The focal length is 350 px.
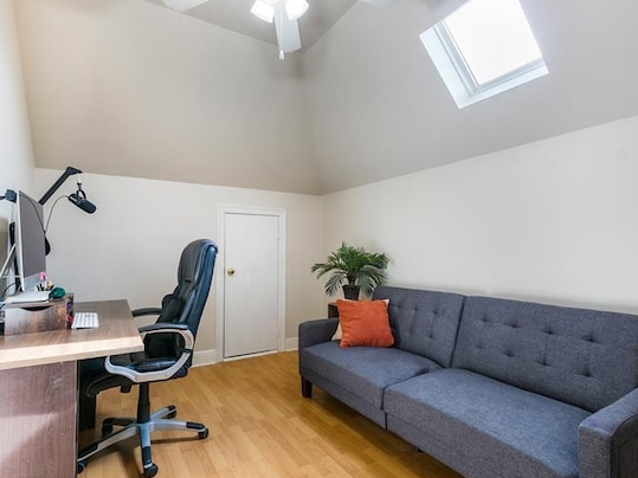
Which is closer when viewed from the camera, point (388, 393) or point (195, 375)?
point (388, 393)

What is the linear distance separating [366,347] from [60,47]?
3.10m

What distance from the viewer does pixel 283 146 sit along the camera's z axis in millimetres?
3761

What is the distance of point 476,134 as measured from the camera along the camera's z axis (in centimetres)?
252

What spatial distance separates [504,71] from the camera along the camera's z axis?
7.61ft

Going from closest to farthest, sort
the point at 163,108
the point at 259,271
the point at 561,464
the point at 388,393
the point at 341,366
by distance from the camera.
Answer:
the point at 561,464 < the point at 388,393 < the point at 341,366 < the point at 163,108 < the point at 259,271

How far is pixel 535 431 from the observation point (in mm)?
1464

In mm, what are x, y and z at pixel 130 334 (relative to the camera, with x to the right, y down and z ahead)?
(-910, 461, 1688)

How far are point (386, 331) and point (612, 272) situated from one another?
1.47m

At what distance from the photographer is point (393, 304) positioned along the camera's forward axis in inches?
115

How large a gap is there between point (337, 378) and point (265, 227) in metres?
2.19

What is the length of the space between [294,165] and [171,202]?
1.38m

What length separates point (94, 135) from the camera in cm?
301

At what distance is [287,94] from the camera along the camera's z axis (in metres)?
3.33

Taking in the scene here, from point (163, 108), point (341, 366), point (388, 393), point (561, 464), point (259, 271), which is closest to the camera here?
point (561, 464)

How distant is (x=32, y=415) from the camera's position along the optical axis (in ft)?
4.65

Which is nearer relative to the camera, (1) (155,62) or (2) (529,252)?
(2) (529,252)

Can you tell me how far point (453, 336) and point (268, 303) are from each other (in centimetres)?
229

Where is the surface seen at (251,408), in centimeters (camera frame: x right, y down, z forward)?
(-51, 130, 266)

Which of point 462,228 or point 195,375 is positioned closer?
point 462,228

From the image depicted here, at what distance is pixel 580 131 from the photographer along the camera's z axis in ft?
6.87

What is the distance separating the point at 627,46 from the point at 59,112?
12.3 feet

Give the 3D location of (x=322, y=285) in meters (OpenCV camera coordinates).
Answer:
(0.05, 0.60, 4.43)
